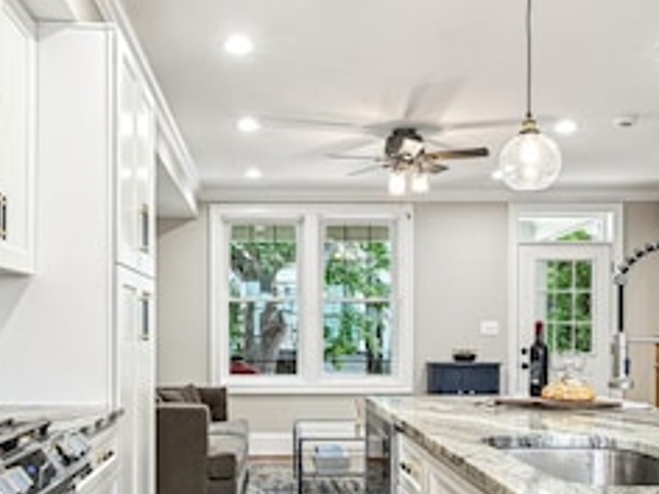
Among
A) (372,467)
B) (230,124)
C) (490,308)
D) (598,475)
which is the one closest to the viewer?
(598,475)

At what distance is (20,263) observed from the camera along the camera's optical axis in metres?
2.76

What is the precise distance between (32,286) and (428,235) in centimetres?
593

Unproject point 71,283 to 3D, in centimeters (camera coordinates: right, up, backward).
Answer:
(-94, -14, -293)

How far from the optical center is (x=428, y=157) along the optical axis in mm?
5524

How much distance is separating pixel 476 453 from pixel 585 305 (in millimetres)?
7102

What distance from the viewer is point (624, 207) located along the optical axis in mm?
8683

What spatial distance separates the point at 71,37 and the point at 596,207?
6633 millimetres

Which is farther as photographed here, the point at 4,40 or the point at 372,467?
the point at 372,467

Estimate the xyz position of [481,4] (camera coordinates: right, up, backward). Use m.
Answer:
(0.68, 1.07, -4.01)

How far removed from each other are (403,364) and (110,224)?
18.4 feet

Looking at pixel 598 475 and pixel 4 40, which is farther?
pixel 4 40

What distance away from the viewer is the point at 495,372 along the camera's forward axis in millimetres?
8214

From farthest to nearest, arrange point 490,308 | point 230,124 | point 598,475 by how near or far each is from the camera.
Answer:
point 490,308, point 230,124, point 598,475

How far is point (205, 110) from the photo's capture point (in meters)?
5.62

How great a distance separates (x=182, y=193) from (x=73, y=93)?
154 inches

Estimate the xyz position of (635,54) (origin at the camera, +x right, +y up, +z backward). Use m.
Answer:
(1.62, 0.99, -4.74)

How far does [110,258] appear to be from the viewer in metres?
2.98

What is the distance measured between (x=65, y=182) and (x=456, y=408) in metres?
1.69

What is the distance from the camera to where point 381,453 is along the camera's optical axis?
3021mm

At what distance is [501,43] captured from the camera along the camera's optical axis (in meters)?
4.51

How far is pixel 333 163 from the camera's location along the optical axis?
7112 mm
